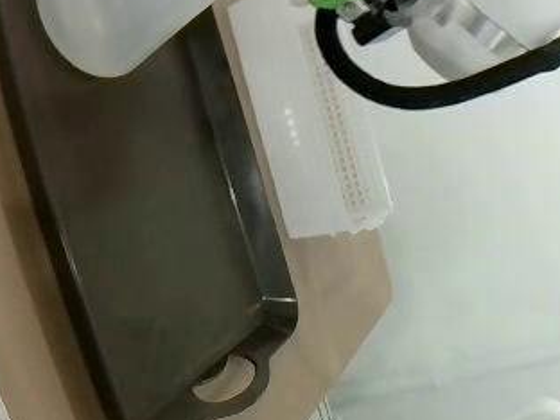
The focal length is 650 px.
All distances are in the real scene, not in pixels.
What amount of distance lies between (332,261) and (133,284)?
16.72 inches

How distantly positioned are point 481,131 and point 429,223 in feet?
0.946

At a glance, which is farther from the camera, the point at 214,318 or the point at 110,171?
the point at 214,318

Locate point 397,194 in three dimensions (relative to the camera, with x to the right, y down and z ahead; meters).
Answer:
(0.317, -0.043, 1.739)

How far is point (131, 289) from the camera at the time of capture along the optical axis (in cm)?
43.4

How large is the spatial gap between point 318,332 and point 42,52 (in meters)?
0.455

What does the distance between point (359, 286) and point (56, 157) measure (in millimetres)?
578

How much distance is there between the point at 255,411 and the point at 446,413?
1.436 meters

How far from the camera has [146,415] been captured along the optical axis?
411mm

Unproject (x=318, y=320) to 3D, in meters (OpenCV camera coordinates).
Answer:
(0.044, 0.125, 0.731)

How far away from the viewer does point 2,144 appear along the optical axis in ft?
1.172

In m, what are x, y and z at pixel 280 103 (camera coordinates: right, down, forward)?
(0.001, -0.114, 0.688)

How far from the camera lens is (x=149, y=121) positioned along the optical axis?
0.503 metres

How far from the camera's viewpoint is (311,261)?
2.482 feet

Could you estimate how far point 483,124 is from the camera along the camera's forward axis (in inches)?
63.54

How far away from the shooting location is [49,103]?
1.301 feet

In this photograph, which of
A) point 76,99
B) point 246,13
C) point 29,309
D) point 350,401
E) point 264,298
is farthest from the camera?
point 350,401

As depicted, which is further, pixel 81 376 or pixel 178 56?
pixel 178 56

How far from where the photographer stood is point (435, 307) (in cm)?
178.6

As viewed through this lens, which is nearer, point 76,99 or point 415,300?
point 76,99

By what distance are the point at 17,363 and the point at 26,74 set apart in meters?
0.177

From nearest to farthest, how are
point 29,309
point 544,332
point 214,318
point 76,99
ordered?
point 29,309 → point 76,99 → point 214,318 → point 544,332

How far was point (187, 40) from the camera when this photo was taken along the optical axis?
0.584 m
